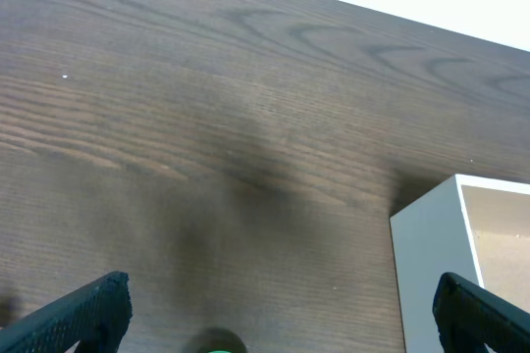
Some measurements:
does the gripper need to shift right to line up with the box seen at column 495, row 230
yes
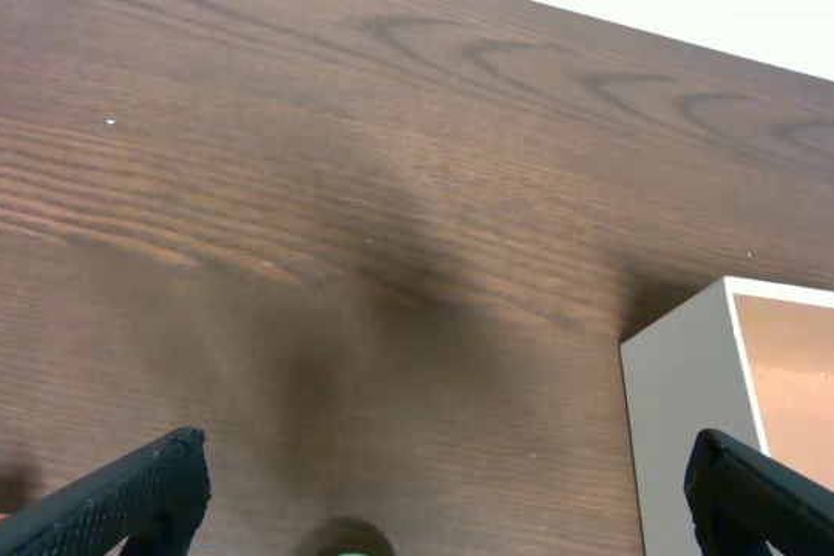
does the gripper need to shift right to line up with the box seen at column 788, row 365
yes
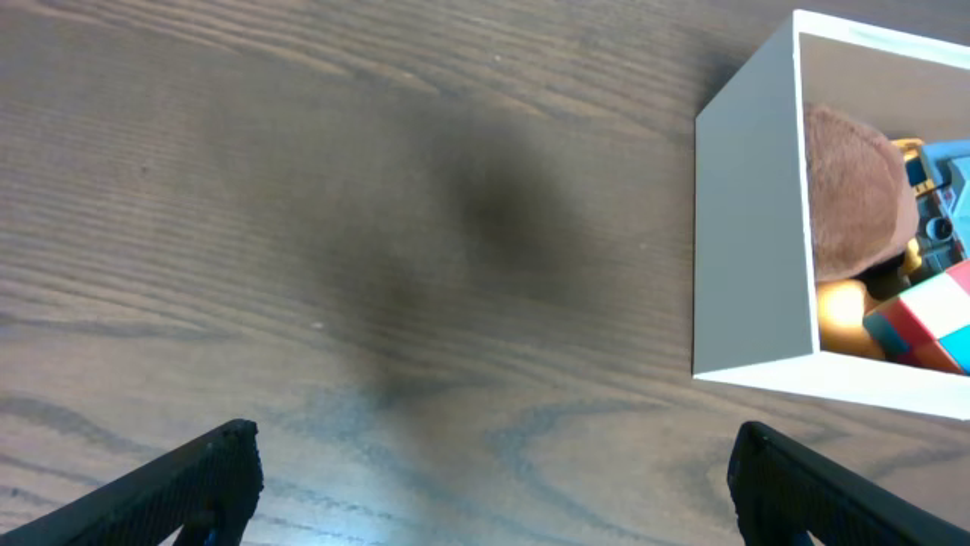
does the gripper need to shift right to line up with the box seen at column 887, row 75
yes
